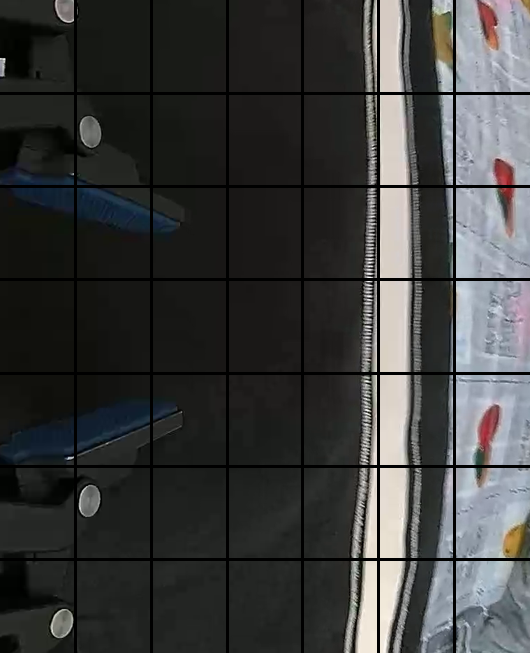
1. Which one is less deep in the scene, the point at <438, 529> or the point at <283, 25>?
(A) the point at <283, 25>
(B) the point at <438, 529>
A
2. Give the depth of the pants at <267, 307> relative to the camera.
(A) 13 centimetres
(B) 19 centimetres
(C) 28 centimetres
B
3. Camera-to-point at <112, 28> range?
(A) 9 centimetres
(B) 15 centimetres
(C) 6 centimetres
B
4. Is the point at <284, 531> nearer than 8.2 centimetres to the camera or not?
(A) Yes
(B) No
B
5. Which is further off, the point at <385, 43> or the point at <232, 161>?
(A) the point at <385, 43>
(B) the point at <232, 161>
A
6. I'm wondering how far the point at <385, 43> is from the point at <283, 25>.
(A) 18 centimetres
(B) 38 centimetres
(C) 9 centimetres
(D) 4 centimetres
C
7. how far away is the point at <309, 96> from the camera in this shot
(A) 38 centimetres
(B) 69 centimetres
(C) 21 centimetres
C
